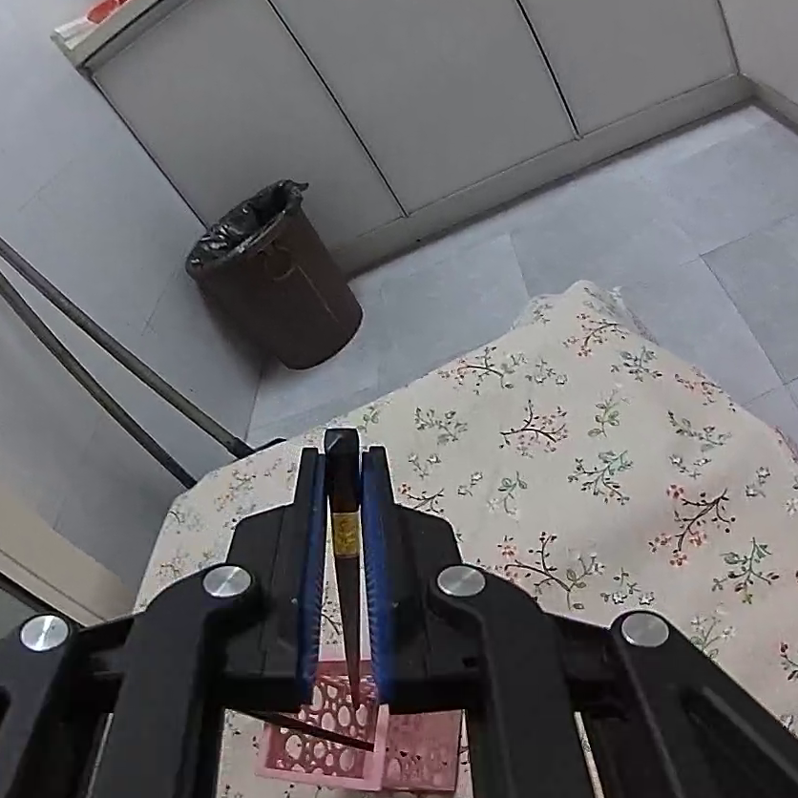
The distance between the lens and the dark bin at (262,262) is 103.9 cm.
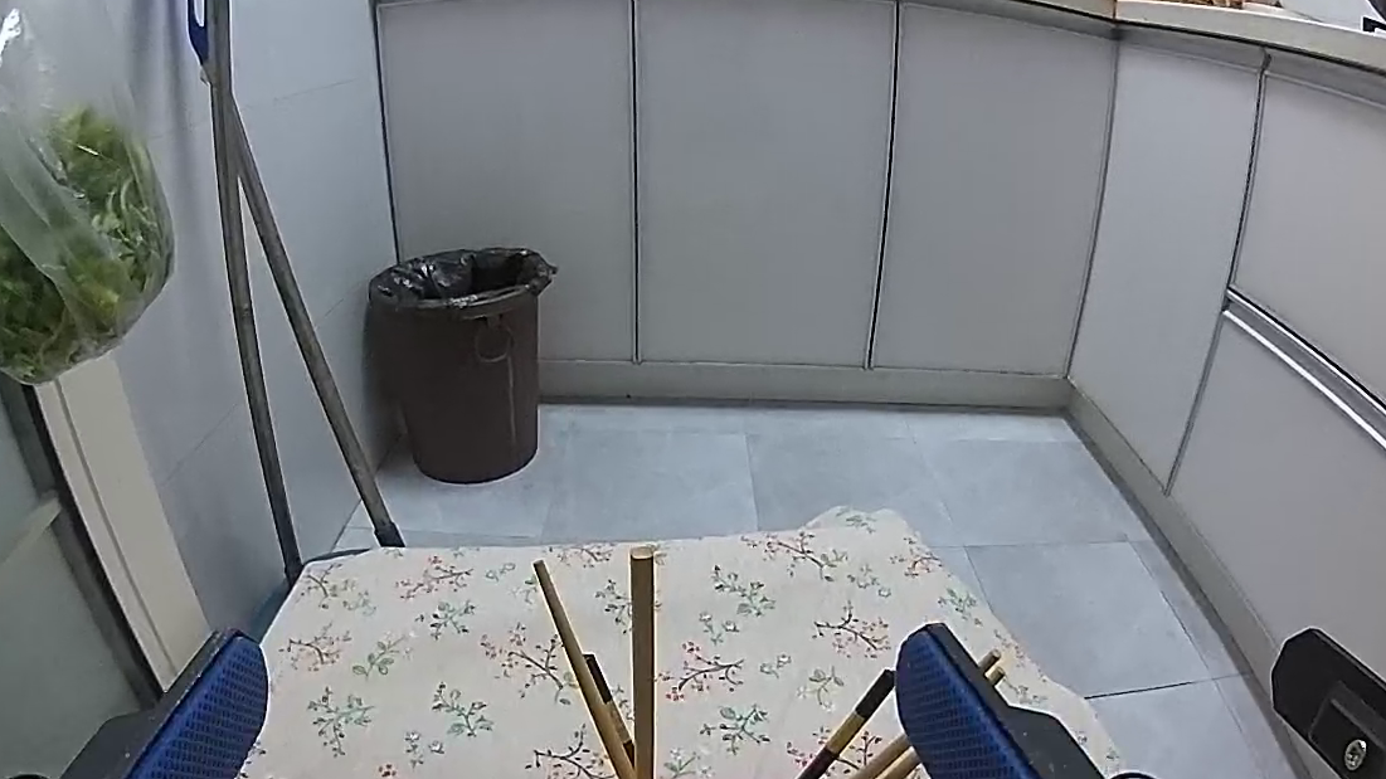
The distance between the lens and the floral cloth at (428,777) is 42.5 cm.
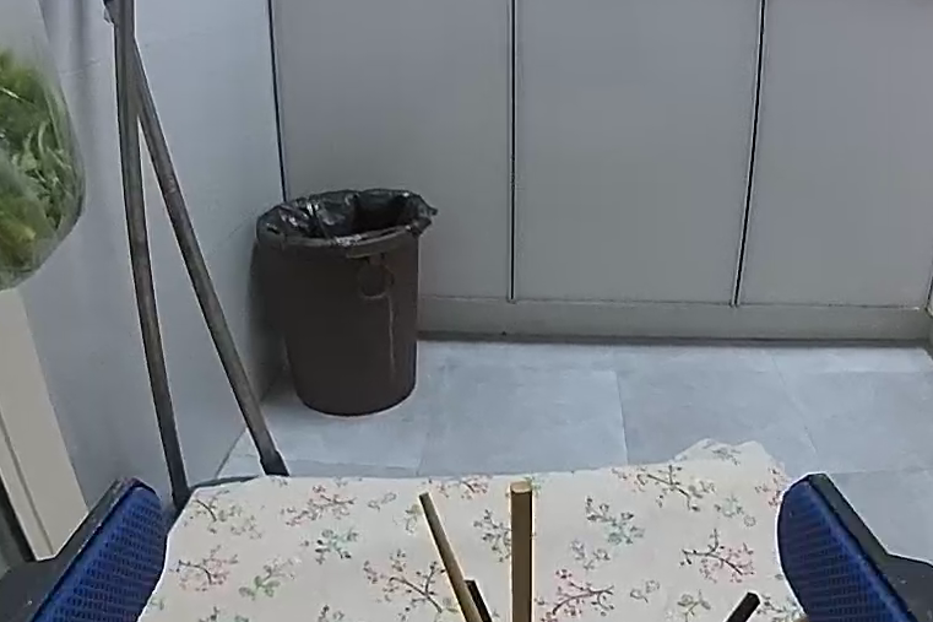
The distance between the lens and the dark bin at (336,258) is 106.0 cm.
